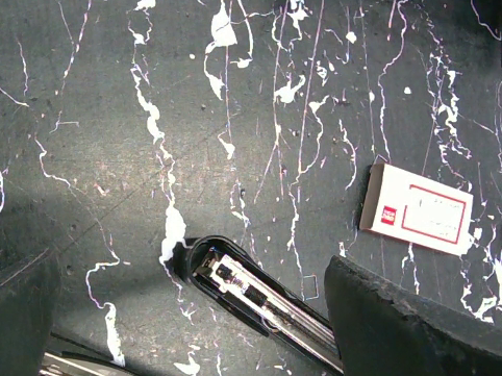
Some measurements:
* **approach-axis distance from the gripper tips to the red label:** 7.9 cm
* **the red label left/right of gripper:** right
